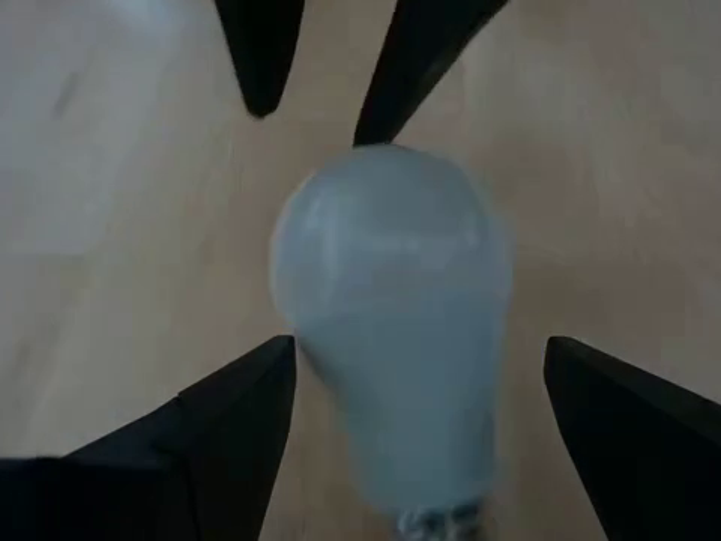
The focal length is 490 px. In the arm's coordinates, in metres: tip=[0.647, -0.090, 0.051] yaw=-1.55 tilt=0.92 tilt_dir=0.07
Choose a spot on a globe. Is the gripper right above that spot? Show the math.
Globe: at (388, 302)
Spot straight below the gripper: (420, 359)
Offset right in the image ≈ -0.007 m
Offset up in the image ≈ 0.009 m
Image right, in the arm's axes = (cos(yaw), sin(yaw)) = (cos(-1.55), sin(-1.55)) = (0.021, -1.000)
Image up, in the arm's axes = (-sin(yaw), cos(yaw)) = (1.000, 0.021)
Move = offset right × image right + offset up × image up = -0.007 × (0.021, -1.000) + 0.009 × (1.000, 0.021) = (0.009, 0.007) m
Target = tip + move = (0.647, -0.090) + (0.009, 0.007) = (0.656, -0.083) m
Length of the move = √(0.009² + 0.007²) = 0.011 m
Lined up (within 0.02 m)? 0.011 < 0.02, so yes
